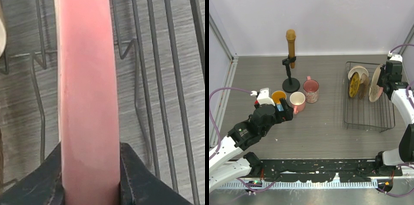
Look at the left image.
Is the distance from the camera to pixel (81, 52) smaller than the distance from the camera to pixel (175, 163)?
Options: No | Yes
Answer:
Yes
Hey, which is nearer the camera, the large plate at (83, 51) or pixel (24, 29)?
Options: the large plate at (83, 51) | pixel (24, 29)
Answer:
the large plate at (83, 51)
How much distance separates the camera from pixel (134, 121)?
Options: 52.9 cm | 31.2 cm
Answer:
31.2 cm
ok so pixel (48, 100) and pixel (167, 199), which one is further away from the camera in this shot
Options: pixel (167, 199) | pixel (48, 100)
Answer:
pixel (48, 100)
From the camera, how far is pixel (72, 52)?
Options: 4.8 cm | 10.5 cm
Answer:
10.5 cm
